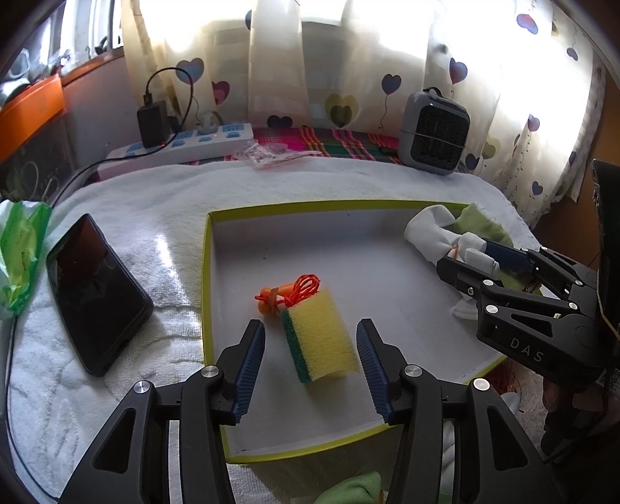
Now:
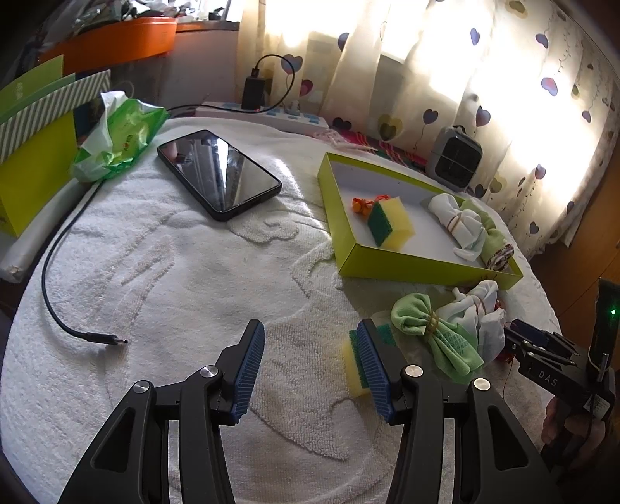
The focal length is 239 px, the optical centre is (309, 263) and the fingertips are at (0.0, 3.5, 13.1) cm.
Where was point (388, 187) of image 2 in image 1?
[333, 225]
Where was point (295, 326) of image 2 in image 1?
out of view
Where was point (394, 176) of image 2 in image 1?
[337, 207]
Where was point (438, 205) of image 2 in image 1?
[419, 234]
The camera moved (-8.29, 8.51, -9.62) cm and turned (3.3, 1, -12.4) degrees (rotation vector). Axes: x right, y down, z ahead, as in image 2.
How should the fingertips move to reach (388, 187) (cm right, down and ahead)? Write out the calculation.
Match in image 1: (333, 225)
Lens distortion: too large to triangulate
Estimated depth: about 28.6 cm
Right of the camera: about 10.2 cm
Down from the camera: about -9.8 cm
From the fingertips = (right, down, depth) - fingertips = (10.2, -9.8, 28.6) - (0.0, 3.5, 13.1) = (10.2, -13.3, 15.5) cm
Between the fingers? no
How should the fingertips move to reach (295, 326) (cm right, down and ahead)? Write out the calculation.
Match in image 1: out of view, so can't triangulate
Estimated depth: about 15.0 cm
Right of the camera = (x - centre x) * depth / focal length = (295 - 309) * 15.0 / 239 = -0.9 cm
Down from the camera = (y - centre y) * depth / focal length = (326 - 263) * 15.0 / 239 = 4.0 cm
From the fingertips = (right, down, depth) - fingertips = (-0.9, 4.0, 15.0) - (0.0, 3.5, 13.1) = (-0.9, 0.5, 1.9) cm
Between the fingers? no
